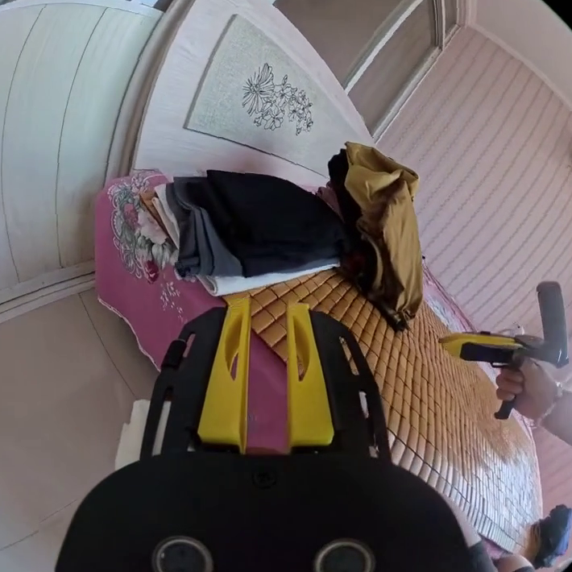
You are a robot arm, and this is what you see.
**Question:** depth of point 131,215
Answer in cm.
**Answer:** 34.8 cm

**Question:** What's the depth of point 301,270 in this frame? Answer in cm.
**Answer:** 39.4 cm

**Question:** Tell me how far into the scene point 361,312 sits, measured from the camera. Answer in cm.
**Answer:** 45.7 cm

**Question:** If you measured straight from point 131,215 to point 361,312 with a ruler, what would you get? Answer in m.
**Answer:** 0.490 m

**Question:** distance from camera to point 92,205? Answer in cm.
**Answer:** 50.9 cm

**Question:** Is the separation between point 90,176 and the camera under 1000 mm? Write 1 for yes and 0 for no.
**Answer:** 1

